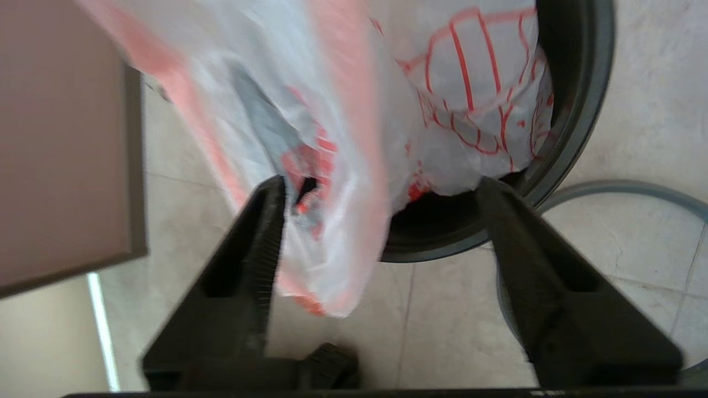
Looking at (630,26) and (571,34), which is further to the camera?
(630,26)

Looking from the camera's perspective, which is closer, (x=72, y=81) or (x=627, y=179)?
(x=627, y=179)

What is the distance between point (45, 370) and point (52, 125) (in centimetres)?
68.2

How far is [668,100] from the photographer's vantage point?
1.179ft

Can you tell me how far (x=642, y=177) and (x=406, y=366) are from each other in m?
0.402

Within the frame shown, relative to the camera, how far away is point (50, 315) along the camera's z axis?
34.18 inches

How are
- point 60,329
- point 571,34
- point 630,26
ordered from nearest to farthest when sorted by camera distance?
point 571,34 < point 630,26 < point 60,329

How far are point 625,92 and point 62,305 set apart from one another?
1.223 m

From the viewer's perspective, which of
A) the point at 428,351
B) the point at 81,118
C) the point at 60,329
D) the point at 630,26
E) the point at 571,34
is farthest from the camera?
the point at 60,329

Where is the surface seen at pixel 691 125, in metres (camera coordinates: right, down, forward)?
(0.347, -0.079, 0.354)

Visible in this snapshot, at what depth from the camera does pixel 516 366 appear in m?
0.471

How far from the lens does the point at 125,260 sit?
76.6 centimetres

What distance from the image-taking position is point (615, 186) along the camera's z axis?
390 mm

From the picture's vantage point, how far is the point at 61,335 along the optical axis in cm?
89.8

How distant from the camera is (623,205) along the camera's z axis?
0.396 meters

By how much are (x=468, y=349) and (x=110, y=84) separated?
793 mm

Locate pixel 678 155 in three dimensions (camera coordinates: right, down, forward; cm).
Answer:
(34.1, -5.0, 36.3)

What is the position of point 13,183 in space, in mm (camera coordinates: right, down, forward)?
(-558, -31, 567)

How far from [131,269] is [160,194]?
0.242 metres

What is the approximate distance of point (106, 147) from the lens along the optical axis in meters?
0.688

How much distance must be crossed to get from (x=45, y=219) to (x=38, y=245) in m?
0.046

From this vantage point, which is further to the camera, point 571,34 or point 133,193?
point 133,193

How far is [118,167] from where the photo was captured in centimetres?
71.4
